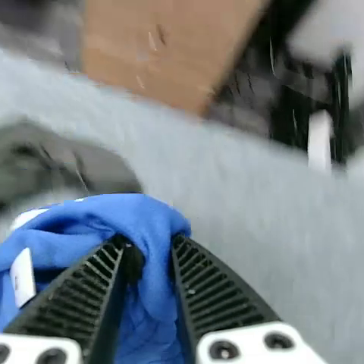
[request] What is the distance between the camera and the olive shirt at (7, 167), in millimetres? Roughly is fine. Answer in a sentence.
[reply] It's roughly 370 millimetres from the lens.
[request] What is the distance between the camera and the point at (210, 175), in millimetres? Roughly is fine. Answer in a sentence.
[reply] It's roughly 452 millimetres from the lens.
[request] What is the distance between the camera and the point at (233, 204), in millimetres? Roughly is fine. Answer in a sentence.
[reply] It's roughly 438 millimetres from the lens.
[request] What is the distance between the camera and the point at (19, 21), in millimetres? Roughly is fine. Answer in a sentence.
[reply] It's roughly 1374 millimetres from the lens.
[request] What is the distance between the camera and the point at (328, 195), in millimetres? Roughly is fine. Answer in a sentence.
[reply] It's roughly 476 millimetres from the lens.
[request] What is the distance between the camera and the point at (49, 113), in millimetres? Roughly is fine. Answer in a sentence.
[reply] It's roughly 445 millimetres from the lens.
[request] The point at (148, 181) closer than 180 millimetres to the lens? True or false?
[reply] False.
